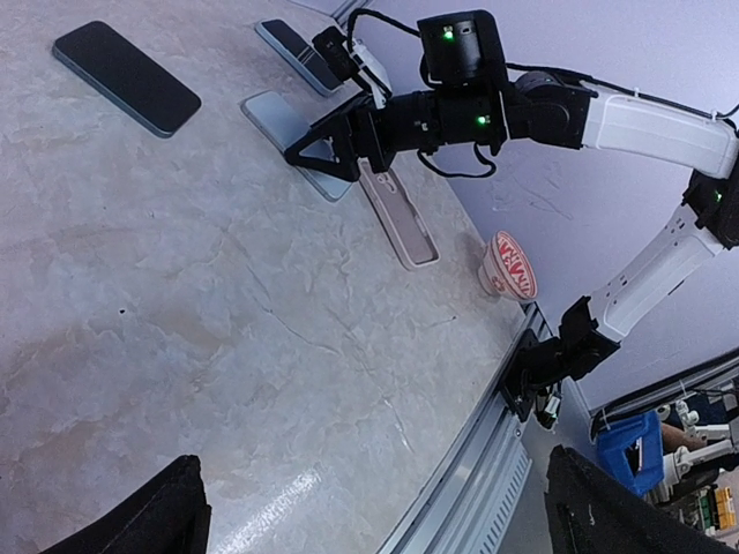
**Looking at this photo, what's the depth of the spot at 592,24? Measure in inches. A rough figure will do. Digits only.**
22

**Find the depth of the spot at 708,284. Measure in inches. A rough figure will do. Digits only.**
22

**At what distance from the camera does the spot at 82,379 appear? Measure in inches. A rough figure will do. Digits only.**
7

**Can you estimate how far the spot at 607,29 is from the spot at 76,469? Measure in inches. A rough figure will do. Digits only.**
34

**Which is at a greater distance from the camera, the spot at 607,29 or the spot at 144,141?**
spot at 607,29

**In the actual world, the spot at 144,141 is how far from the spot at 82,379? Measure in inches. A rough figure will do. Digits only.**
8

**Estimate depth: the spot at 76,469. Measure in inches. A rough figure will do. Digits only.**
6

